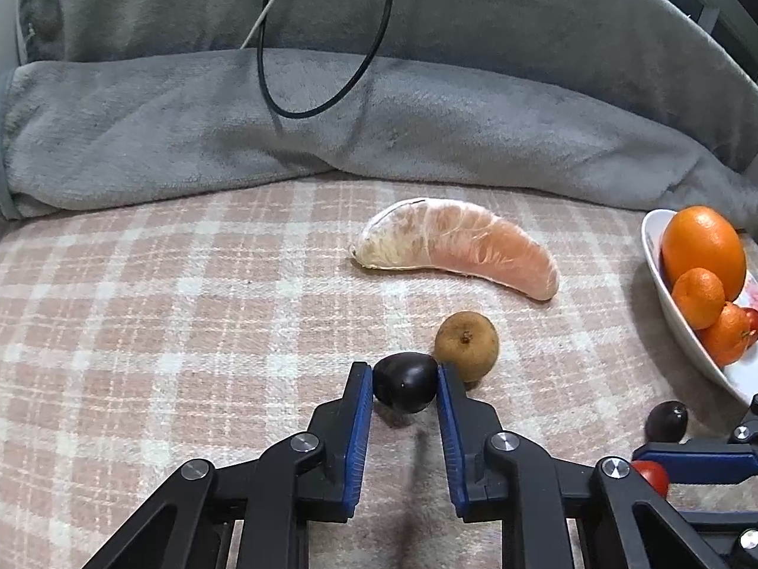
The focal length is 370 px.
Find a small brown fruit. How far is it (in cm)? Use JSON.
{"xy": [465, 341], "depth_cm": 13.4}
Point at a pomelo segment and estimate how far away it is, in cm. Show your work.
Location: (442, 234)
Edge pixels: (454, 272), (467, 202)
Size in pixels = √((467 - 454)² + (272 - 202)²) = 71 px
Actual size ≈ 3.7 cm
Distance = focal length × actual size / size in pixels = 370 × 3.7 / 71 = 19.3 cm
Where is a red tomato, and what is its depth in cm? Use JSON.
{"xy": [653, 472], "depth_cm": 9.5}
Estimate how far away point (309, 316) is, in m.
0.154
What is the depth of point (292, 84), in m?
0.183
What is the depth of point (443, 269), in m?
0.184
